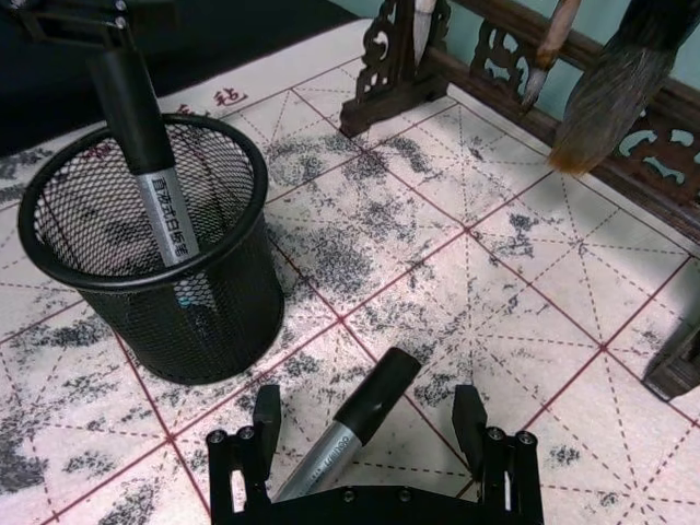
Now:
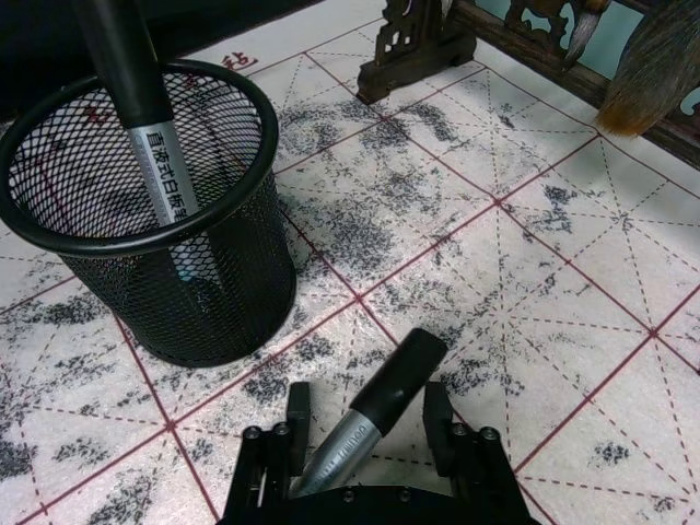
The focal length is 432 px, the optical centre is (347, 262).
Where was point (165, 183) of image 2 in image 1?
[168, 222]
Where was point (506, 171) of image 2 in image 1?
[475, 200]
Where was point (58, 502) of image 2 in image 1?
[69, 510]
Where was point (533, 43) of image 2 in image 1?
[495, 88]
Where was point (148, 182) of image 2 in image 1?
[152, 218]
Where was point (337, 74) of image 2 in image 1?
[321, 109]
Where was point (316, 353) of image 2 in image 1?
[303, 370]
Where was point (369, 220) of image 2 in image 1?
[350, 247]
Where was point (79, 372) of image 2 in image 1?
[85, 391]
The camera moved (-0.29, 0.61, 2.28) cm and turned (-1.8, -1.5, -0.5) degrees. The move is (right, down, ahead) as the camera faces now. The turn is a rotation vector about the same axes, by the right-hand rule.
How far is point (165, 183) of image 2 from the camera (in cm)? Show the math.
Same point in image 1: (168, 222)
Lens distortion: small
Without the rotation = (168, 222) rotated by (1.8, 1.5, 0.5) degrees = (181, 207)
Shift in y = 207 - 183 = 24 px
Pixels from centre = 207 - 262 = -55 px
Depth = (focal length × move down - pixels from centre × move ahead) / shift = (432 × 0.61 - (-55) × 2.28) / 24 = (263.52 - (-125.4)) / 24 = 388.92 / 24 = 16.2 cm
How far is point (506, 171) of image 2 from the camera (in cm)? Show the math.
Same point in image 1: (475, 200)
Lens distortion: small
Without the rotation = (475, 200) rotated by (1.8, 1.5, 0.5) degrees = (489, 187)
Shift in x = 489 - 506 = -17 px
Pixels from centre = 489 - 347 = 142 px
Depth = (focal length × move right - pixels from centre × move ahead) / shift = (432 × (-0.29) - 142 × 2.28) / (-17) = (-125.28 - 323.76) / (-17) = -449.04 / (-17) = 26.4 cm
